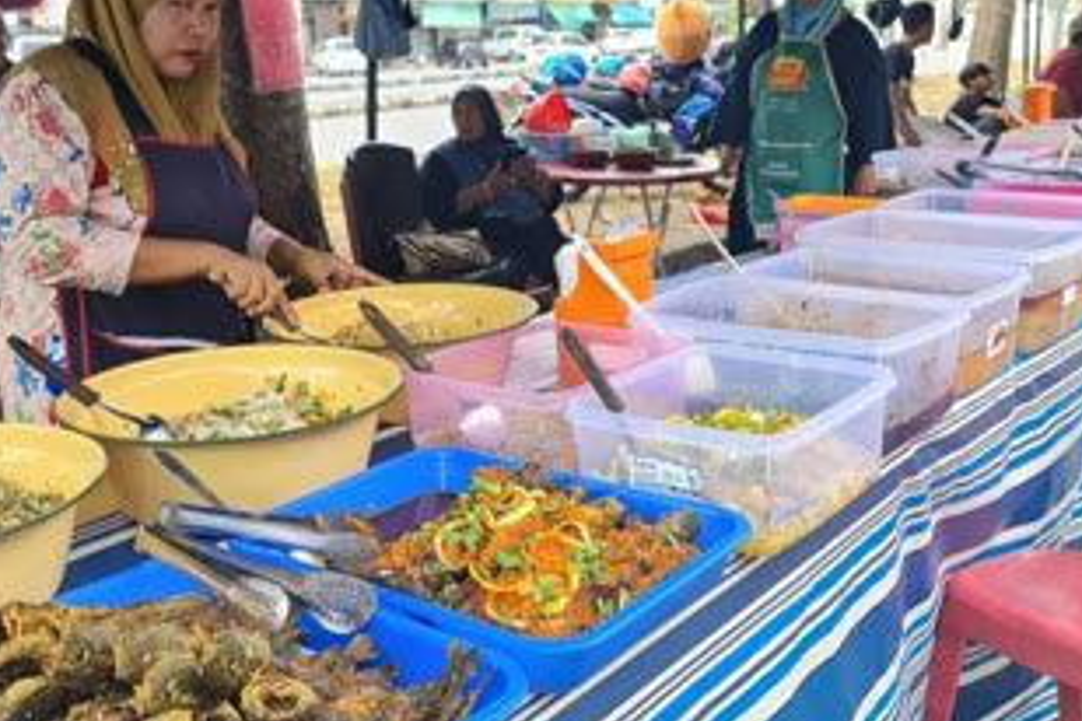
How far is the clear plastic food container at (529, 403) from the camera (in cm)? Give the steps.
Edges: (437, 365), (682, 382)
Real span ≈ 27.8 cm
Apparent span = √((682 - 437)² + (382 - 365)²) = 246 px
Focal length ≈ 1200 px
Distance from the camera = focal length · real span / apparent span = 1200 · 27.8 / 246 = 135.6 cm
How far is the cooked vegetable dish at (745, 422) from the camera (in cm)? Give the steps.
Edges: (677, 416), (794, 428)
Real span ≈ 12.7 cm
Apparent span = √((794 - 677)² + (428 - 416)²) = 118 px
Distance from the camera = focal length · real span / apparent span = 1200 · 12.7 / 118 = 129.2 cm
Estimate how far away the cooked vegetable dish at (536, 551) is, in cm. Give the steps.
Edges: (375, 574), (695, 519)
Real span ≈ 27.5 cm
Apparent span = √((695 - 375)² + (574 - 519)²) = 325 px
Distance from the camera = focal length · real span / apparent span = 1200 · 27.5 / 325 = 101.5 cm
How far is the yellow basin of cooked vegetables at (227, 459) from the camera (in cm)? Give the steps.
Edges: (51, 416), (404, 379)
Real span ≈ 36.5 cm
Apparent span = √((404 - 51)² + (416 - 379)²) = 355 px
Distance from the camera = focal length · real span / apparent span = 1200 · 36.5 / 355 = 123.4 cm
